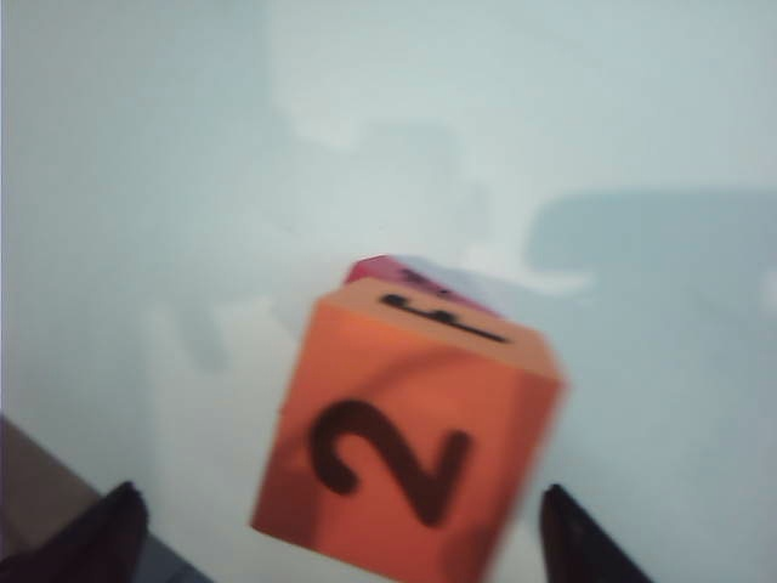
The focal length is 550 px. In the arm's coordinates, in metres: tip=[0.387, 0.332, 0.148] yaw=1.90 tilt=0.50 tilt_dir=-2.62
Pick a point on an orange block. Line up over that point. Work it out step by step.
Orange block: at (421, 397)
Where the gripper would land: (357, 476)
Offset right in the picture ≈ 0.012 m
Offset up in the picture ≈ 0.016 m
Picture right, in the arm's axes = (cos(yaw), sin(yaw)) = (cos(1.90), sin(1.90)) = (-0.323, 0.946)
Picture up, in the arm's axes = (-sin(yaw), cos(yaw)) = (-0.946, -0.323)
Move = offset right · picture right + offset up · picture up = 0.012 · (-0.323, 0.946) + 0.016 · (-0.946, -0.323) = (-0.019, 0.006) m
Target = tip + move = (0.387, 0.332) + (-0.019, 0.006) = (0.368, 0.338) m
Length of the move = √((-0.019)² + 0.006²) = 0.01992 m
Lined up before the move (within 0.02 m)? 0.01992 < 0.02, so yes
